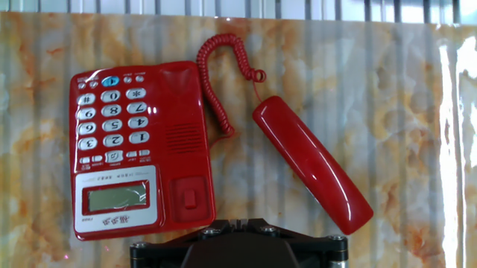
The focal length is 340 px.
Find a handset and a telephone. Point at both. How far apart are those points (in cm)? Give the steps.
Handset: pixel (330, 185), depth: about 41.5 cm
Telephone: pixel (143, 187), depth: about 38.8 cm
Difference across the image: about 22.3 cm
Depth difference = 41.5 - 38.8 = 2.7 cm
Total distance = sqrt(difference across the image^2 + depth difference^2) = sqrt(22.3^2 + 2.7^2) = 22.5 cm
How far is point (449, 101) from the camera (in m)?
0.452
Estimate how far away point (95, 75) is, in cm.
42.1
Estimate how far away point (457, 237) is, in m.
0.448
